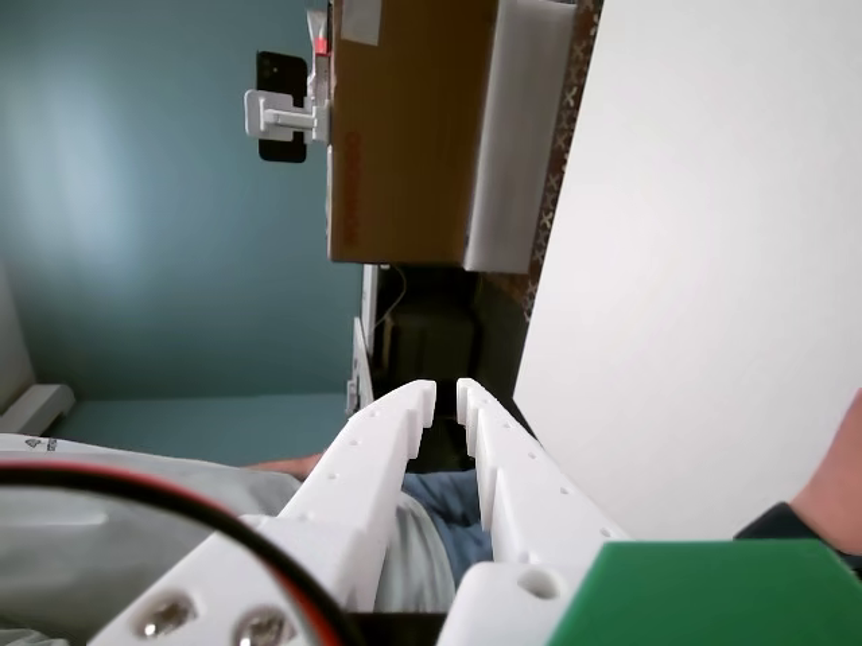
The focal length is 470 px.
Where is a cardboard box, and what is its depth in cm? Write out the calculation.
Position in the image: (406, 128)
Opposite edges: (331, 128), (480, 132)
Apparent size = √((480 − 331)² + (132 − 128)²) = 149 px
True size ≈ 25.7 cm
Depth = focal length × true size ÷ apparent size = 470 × 25.7 ÷ 149 = 81.1 cm
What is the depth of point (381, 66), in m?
0.748
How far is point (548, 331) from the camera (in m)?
0.489
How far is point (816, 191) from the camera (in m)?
0.219
